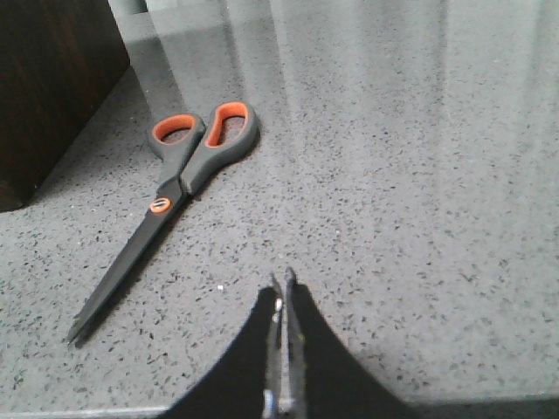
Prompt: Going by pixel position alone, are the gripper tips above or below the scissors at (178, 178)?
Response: below

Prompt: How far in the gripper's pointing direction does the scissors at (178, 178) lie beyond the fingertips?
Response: 0.142m

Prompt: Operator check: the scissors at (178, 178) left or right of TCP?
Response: left

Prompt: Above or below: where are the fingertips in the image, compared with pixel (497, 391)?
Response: above

